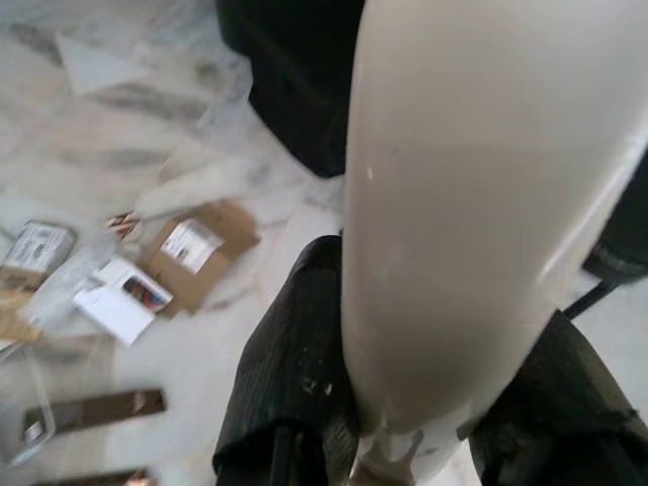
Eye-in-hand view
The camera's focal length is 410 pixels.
What's the camera depth reading for the thick cream plastic dustpan handle at 466,203, in mm? Just the number.
68

Find the distance between point 192,319 and the camera. Give it in mm. Just the number.
774

Answer this for the image: point 210,110 closer to the camera than point 561,158?
No.

Range to point 624,321, in mm? Just the number.
881

Please report the distance between the lens and point 228,310. Give it in mm. Just the number.
791

